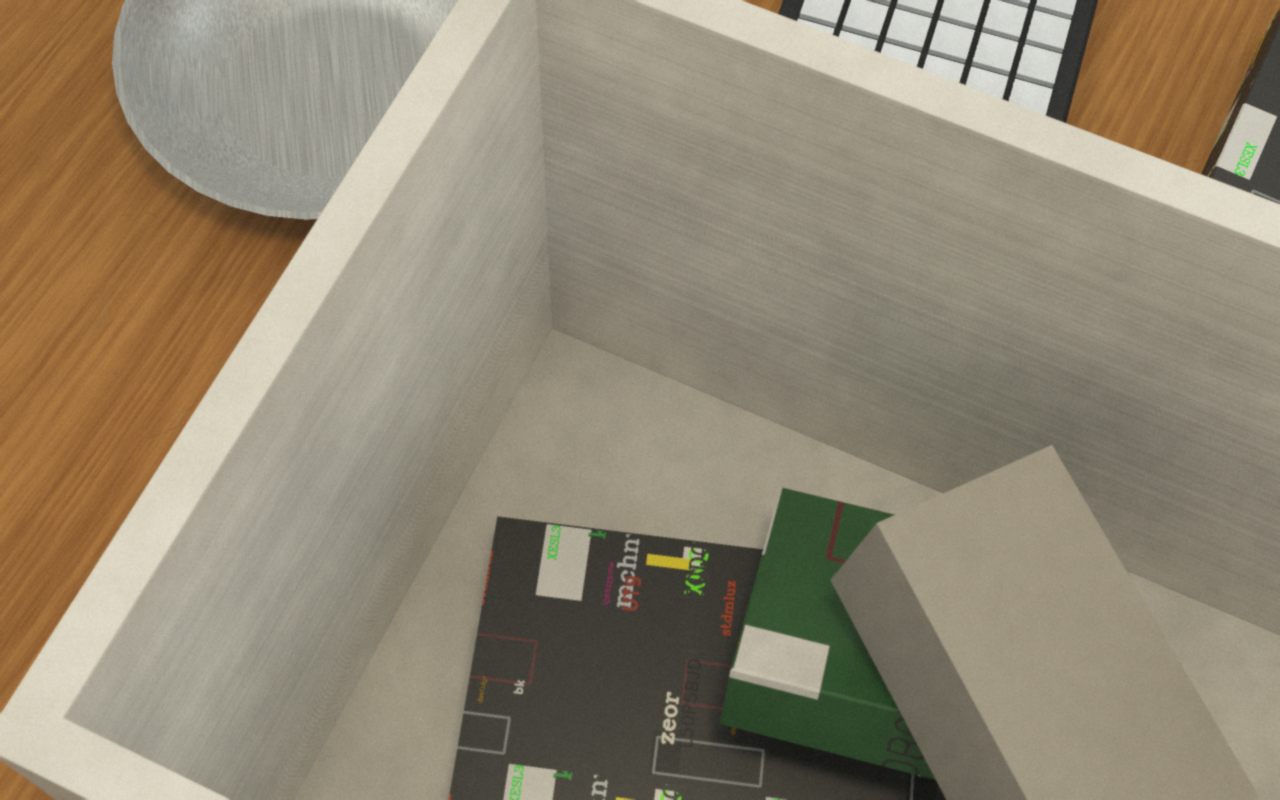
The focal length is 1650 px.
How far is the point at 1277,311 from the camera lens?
0.446 m

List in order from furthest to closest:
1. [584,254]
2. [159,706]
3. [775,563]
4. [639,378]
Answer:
[639,378] > [584,254] > [775,563] > [159,706]

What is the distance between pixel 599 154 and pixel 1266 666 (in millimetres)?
307

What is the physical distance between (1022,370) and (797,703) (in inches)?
5.04

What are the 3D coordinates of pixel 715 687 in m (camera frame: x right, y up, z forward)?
(0.026, -0.098, 0.564)

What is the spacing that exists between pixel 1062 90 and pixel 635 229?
23.7cm

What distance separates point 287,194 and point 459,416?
150 millimetres

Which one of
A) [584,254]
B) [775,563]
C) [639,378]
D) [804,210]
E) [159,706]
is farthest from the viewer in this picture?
[639,378]

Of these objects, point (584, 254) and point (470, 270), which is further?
point (584, 254)

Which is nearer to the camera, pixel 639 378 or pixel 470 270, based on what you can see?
pixel 470 270

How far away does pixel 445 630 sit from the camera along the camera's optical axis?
59.9 cm

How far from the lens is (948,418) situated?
576 millimetres

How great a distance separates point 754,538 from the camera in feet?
2.026

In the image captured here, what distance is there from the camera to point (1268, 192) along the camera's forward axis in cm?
63.0

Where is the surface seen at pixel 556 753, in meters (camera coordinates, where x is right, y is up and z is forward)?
(-0.028, -0.118, 0.553)

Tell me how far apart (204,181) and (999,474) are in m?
0.346

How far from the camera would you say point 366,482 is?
0.504 metres

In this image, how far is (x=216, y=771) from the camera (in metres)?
0.480

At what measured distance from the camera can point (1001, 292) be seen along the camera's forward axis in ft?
1.626

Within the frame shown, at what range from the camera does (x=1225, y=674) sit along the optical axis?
599 mm

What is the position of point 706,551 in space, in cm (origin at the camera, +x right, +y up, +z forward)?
(2.4, -5.4, 58.5)

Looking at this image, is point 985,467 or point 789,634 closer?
point 789,634

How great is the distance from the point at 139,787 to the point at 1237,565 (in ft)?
1.263
